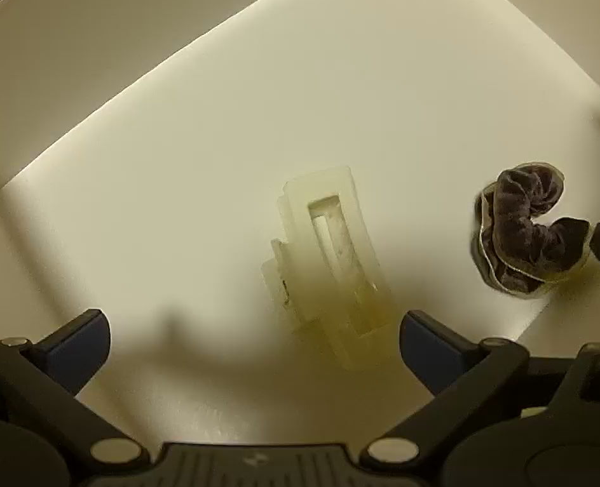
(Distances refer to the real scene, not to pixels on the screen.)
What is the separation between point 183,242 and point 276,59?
0.373ft

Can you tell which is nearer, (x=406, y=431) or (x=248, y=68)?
(x=406, y=431)

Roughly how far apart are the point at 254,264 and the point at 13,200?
0.140 meters

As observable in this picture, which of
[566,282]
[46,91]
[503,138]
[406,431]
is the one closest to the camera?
[406,431]

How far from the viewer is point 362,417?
0.209 m

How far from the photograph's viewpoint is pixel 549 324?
0.208m

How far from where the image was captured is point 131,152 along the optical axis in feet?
0.774

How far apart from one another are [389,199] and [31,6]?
188 millimetres

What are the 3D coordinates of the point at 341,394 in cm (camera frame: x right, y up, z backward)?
(2.0, -7.0, -21.1)

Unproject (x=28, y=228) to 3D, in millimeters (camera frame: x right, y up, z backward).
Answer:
(-145, 6, -225)

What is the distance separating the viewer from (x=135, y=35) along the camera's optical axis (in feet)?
0.700

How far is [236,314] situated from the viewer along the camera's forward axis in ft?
0.717

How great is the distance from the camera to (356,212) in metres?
0.204

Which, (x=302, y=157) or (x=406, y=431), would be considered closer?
(x=406, y=431)

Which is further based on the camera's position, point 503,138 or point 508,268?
point 503,138

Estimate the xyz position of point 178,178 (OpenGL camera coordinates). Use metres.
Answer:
(-0.062, 0.033, -0.233)

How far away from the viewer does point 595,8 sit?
21.3 cm

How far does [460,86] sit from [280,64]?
0.339ft

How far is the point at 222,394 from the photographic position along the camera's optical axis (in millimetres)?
210

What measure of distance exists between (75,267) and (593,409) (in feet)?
0.742

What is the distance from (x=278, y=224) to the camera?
0.751ft

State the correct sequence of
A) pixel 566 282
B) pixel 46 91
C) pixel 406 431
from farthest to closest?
pixel 566 282 > pixel 46 91 > pixel 406 431

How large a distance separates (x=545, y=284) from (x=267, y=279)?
0.443 ft
